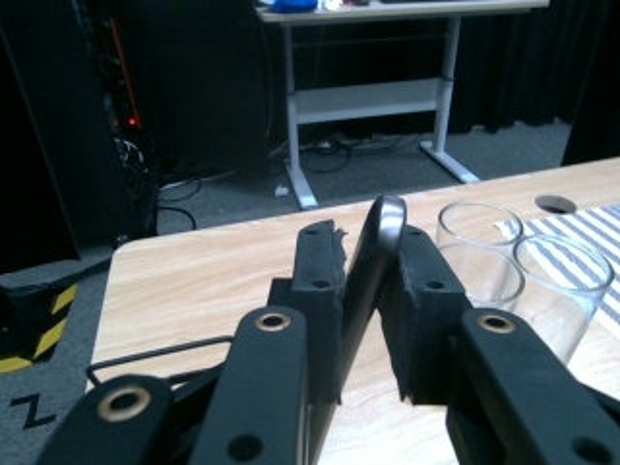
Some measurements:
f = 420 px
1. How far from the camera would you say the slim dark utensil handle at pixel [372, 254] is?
0.1 meters
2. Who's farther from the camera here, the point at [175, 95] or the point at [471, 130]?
the point at [471, 130]
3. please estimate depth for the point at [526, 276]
0.3 meters
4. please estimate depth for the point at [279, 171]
2.0 meters
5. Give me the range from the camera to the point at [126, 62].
1.7 meters
